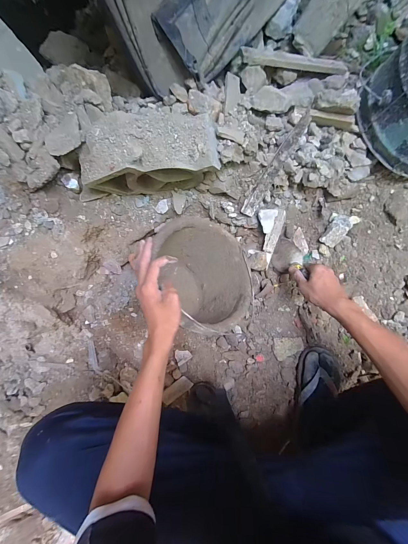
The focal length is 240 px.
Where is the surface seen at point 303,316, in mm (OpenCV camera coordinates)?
(251, 112, 619)

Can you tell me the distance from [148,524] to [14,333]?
48.1 centimetres

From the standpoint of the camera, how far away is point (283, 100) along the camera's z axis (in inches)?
21.35

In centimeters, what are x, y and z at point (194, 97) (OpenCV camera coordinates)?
(-2.0, -38.6, 54.0)

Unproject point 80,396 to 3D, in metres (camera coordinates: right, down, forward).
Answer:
(-0.321, 0.323, 0.634)

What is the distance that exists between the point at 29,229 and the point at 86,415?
0.391 m

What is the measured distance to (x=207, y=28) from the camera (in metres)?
0.520

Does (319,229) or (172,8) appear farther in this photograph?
(319,229)

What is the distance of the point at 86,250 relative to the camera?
571 millimetres

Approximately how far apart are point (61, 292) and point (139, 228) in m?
0.242

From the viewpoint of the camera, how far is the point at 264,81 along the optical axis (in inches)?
24.20

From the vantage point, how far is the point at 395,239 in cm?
65.1

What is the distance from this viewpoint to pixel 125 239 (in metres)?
0.618

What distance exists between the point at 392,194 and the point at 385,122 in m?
0.178

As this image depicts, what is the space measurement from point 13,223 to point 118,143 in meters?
0.278

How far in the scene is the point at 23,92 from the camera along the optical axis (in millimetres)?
450

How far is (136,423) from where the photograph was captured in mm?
323

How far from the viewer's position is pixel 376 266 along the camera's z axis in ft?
2.127

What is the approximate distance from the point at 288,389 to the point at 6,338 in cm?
67.7

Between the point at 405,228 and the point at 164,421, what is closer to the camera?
the point at 164,421

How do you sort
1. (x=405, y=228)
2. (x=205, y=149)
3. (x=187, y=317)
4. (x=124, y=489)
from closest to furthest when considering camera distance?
(x=124, y=489)
(x=187, y=317)
(x=205, y=149)
(x=405, y=228)

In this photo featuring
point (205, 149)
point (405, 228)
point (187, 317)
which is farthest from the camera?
point (405, 228)

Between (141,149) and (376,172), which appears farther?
(376,172)
